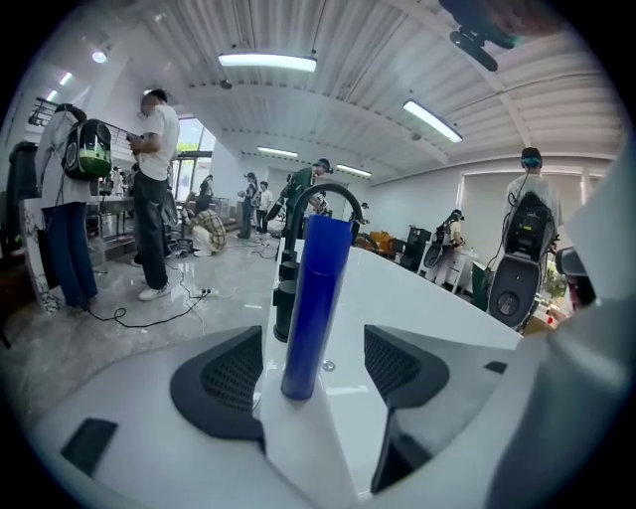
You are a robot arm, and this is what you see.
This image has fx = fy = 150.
Operator: Estimate the camera's range to the spot at <411, 301>. A rough figure will do.
Robot: Roughly 0.6 m.
Operator: Tell me the distance from the camera to the spot at <260, 158>. A rough figure will do.
Robot: Roughly 4.5 m from the viewpoint.
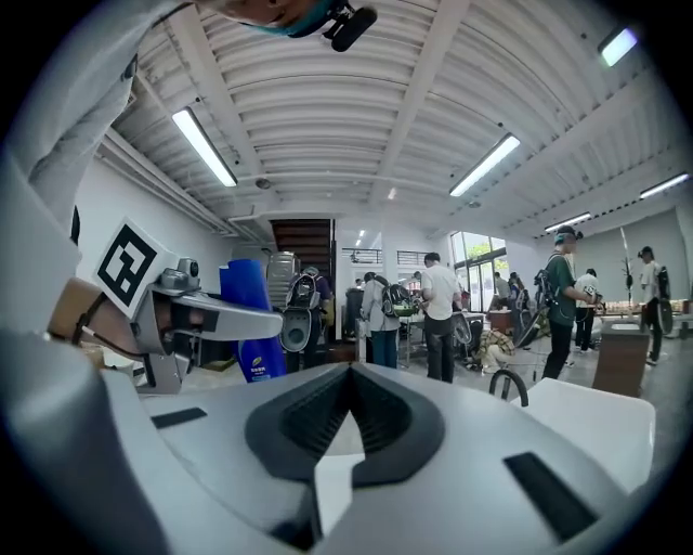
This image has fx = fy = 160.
Operator: Estimate the camera's range to the spot at <326, 210>. A rough figure will do.
Robot: Roughly 2.8 m.
Operator: Tell me the distance from the camera to the spot at <342, 191>. A rough figure will do.
Robot: Roughly 2.6 m from the viewpoint.
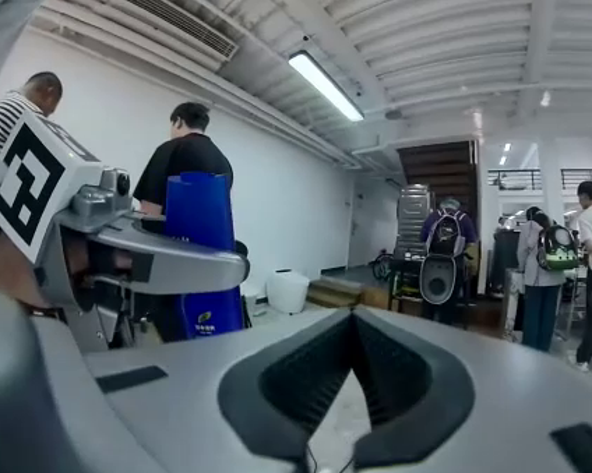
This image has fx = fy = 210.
Operator: Estimate the camera's range to the spot at <334, 162>. A rough figure will do.
Robot: Roughly 4.0 m.
Operator: Tell me the distance from the camera to the spot at <338, 172>. A rough figure will do.
Robot: Roughly 4.3 m from the viewpoint.
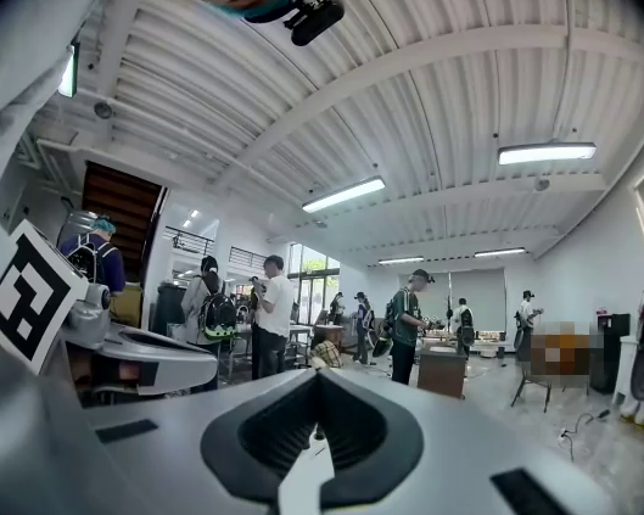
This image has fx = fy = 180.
Operator: Estimate the camera's range to the spot at <348, 196>. A rough figure will do.
Robot: Roughly 2.3 m.
Operator: Tell me the distance from the camera to the spot at <191, 174>. A rough figure will do.
Robot: Roughly 2.3 m from the viewpoint.
